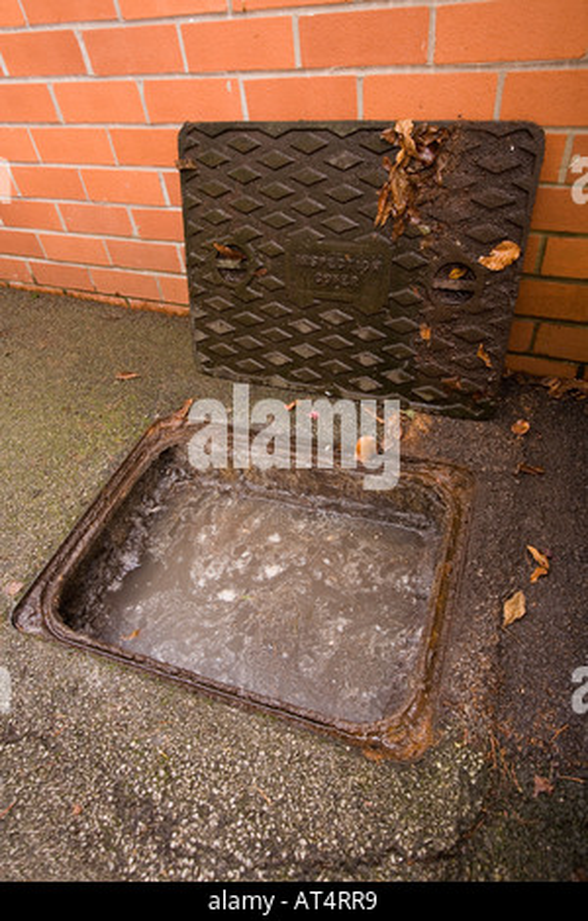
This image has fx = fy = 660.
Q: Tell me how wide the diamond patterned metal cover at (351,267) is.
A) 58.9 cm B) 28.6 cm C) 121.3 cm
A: A) 58.9 cm
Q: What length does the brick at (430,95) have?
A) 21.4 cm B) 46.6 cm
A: A) 21.4 cm
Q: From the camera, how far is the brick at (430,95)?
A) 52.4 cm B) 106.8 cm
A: B) 106.8 cm
